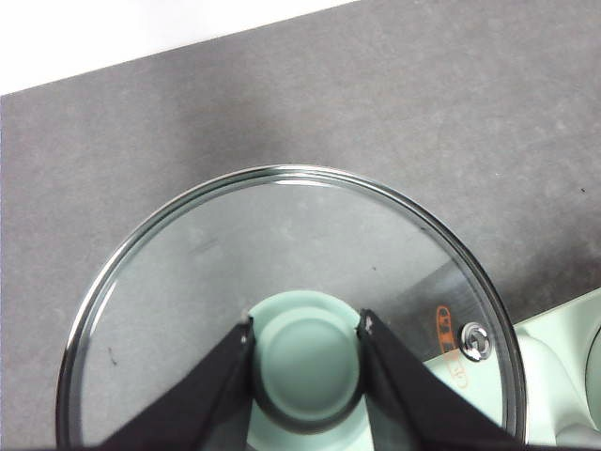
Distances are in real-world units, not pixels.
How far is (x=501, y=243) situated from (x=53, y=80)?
46.4 centimetres

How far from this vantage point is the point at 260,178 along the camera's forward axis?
16.6 cm

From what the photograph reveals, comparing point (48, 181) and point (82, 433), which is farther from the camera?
point (48, 181)

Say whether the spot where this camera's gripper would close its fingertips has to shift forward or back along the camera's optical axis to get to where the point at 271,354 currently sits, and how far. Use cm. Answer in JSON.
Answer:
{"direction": "back", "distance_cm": 1.9}

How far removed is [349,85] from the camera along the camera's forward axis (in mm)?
448

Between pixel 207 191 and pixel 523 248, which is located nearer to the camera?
pixel 207 191

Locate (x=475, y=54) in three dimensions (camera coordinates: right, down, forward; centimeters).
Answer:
(18.3, -18.8, 46.8)

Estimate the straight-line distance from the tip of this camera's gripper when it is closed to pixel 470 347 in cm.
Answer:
6.4

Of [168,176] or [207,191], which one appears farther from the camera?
[168,176]

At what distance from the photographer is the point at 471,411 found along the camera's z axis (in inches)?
2.93

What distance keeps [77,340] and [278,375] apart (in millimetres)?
79

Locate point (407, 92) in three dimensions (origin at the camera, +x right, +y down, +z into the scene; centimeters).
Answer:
(10.4, -14.0, 44.7)

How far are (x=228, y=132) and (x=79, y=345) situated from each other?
1.016 ft

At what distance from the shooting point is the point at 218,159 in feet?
1.349

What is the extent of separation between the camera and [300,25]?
471 millimetres

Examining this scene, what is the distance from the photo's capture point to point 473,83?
45.5 centimetres

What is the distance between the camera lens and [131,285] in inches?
6.05

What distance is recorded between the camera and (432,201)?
0.405 meters

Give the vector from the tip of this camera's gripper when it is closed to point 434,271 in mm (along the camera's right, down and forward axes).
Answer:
(49, -12, 45)

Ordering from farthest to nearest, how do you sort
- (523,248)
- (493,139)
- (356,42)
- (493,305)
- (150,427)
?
(356,42) → (493,139) → (523,248) → (493,305) → (150,427)

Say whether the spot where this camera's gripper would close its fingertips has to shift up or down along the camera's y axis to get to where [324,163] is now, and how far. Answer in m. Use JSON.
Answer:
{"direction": "up", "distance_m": 0.091}

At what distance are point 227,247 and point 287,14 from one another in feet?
1.256

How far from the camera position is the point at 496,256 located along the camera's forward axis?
0.390 meters

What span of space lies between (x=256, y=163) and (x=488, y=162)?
0.228 metres

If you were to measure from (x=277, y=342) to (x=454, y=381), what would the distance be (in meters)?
0.081

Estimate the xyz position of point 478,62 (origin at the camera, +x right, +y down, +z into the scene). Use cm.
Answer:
(18.5, -17.7, 46.4)

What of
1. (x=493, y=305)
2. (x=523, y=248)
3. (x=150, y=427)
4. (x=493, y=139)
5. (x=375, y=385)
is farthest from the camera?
(x=493, y=139)
